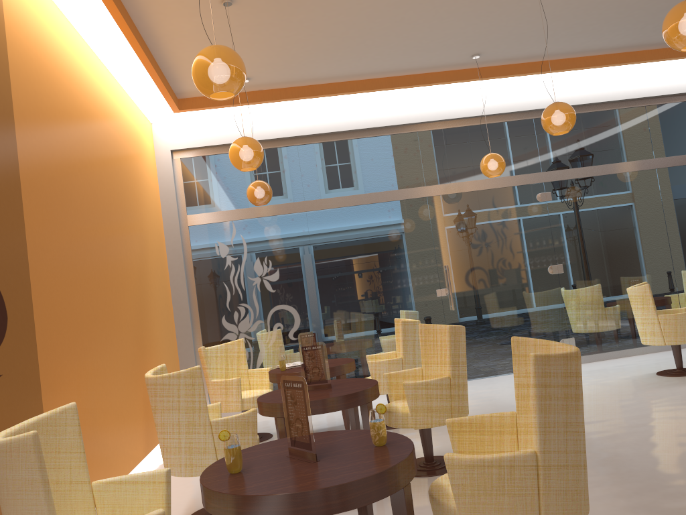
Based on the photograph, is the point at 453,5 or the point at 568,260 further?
the point at 568,260

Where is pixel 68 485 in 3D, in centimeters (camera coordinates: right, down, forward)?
(-112, 93, 243)

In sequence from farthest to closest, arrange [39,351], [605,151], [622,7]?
1. [605,151]
2. [622,7]
3. [39,351]

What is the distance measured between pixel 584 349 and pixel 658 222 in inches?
81.0

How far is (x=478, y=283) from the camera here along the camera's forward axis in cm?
796

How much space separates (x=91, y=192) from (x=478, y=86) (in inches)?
209

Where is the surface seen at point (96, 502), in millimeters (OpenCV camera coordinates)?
(-1034, 1026, 2488)

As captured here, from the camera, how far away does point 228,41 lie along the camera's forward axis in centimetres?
595

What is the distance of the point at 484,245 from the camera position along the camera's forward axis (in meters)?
8.01

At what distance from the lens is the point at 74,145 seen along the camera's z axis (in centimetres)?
466

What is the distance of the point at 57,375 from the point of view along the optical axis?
3786 mm

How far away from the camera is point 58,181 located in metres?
4.22

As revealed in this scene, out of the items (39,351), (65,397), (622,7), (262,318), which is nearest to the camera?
(39,351)

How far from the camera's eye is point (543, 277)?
8034 mm

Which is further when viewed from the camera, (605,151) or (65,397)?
(605,151)

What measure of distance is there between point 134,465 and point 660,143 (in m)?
7.79

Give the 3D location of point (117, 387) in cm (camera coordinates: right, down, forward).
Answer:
(-187, 108, 494)

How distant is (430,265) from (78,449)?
5.94 metres

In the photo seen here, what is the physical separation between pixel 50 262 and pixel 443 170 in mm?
5418

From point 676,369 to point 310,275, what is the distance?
14.4ft

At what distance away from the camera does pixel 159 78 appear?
6.28 m

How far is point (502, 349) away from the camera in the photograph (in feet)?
26.0
